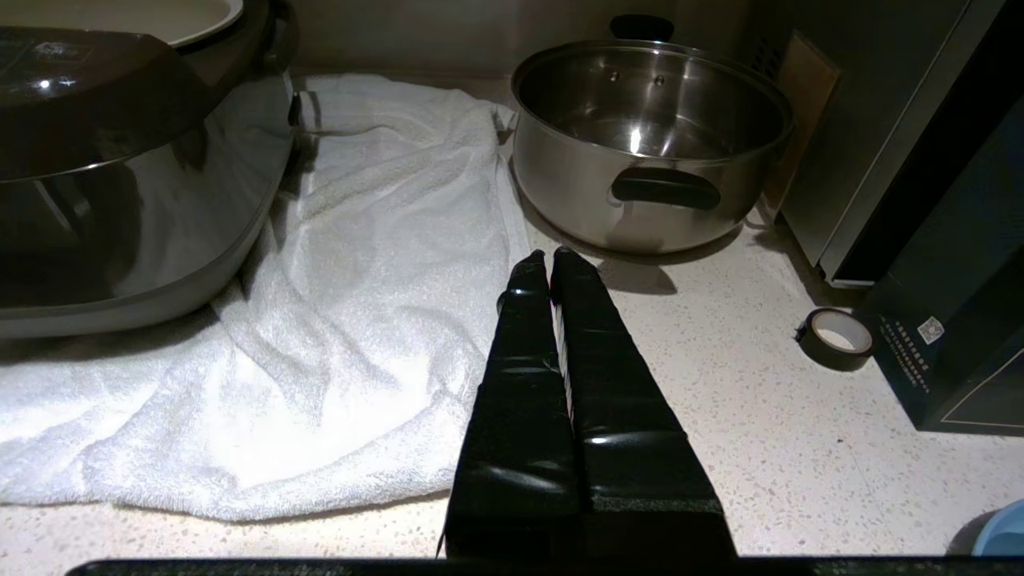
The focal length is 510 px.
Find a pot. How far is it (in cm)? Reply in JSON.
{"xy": [652, 133], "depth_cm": 56.7}
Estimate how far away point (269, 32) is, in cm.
41.4
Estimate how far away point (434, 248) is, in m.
0.46
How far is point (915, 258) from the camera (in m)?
0.38
